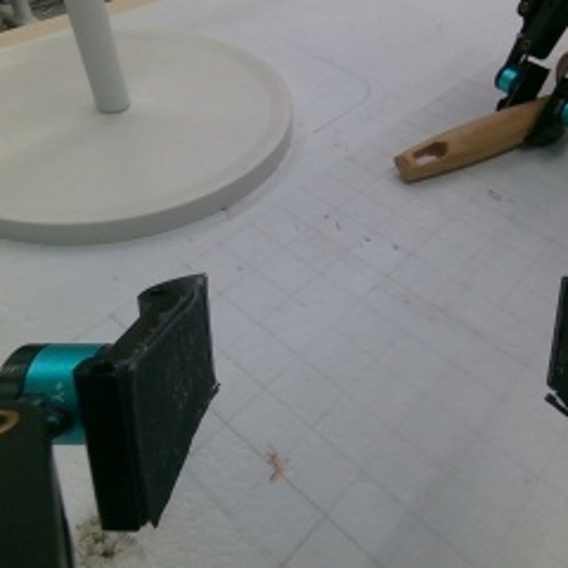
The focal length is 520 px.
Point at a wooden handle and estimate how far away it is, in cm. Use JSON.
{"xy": [486, 136], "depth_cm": 29.2}
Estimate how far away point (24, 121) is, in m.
0.285
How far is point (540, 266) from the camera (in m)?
0.248
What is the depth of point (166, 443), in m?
0.080
